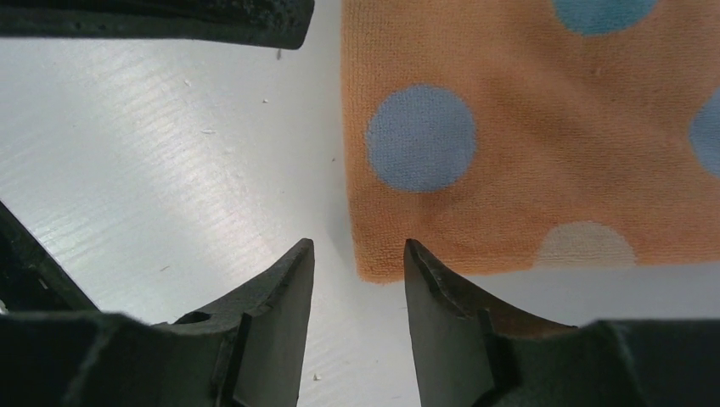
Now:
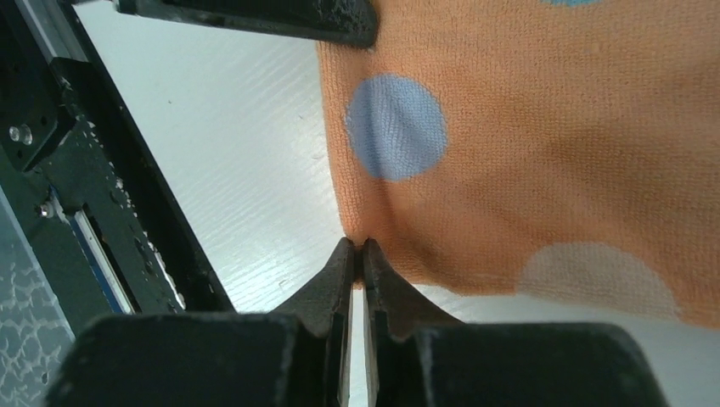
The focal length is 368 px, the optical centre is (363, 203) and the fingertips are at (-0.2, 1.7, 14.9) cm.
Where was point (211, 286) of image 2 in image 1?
[44, 281]
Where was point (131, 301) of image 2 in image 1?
out of view
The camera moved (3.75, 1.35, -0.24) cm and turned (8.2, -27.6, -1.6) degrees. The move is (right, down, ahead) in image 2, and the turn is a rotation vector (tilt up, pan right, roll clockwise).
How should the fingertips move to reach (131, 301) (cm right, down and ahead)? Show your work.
Same point in image 1: out of view, so can't triangulate
Estimated depth ≈ 24.4 cm
Right of the camera ≈ -15.6 cm
Down from the camera ≈ 6.6 cm
From the fingertips = (right, down, depth) - fingertips = (-15.6, 6.6, 24.4) - (-0.2, 1.7, 14.9) = (-15.4, 4.9, 9.5) cm
Between the fingers? no
